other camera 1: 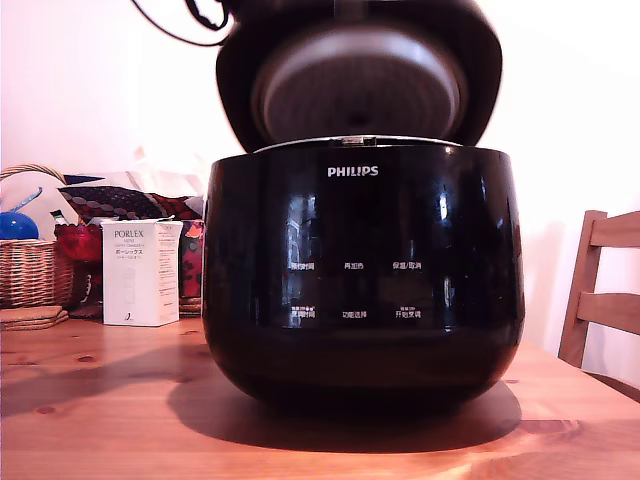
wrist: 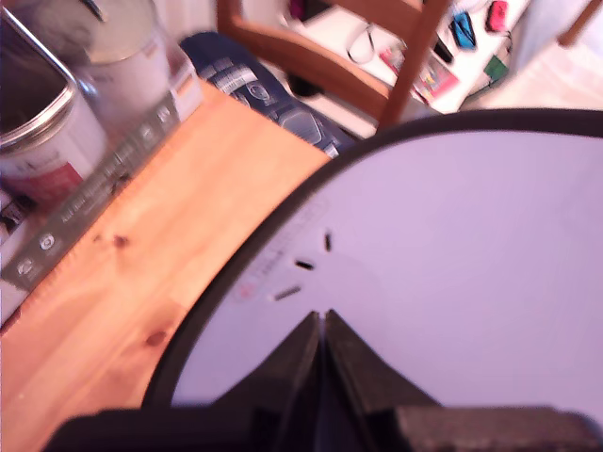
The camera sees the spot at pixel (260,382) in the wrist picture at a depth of 0.088 m.
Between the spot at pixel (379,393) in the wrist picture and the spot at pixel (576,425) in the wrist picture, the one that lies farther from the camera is the spot at pixel (379,393) in the wrist picture.
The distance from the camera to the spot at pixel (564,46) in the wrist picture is 1.011 m.
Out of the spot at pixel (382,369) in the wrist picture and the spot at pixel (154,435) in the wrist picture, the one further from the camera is the spot at pixel (382,369) in the wrist picture.
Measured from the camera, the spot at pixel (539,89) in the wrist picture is 0.940 m away.
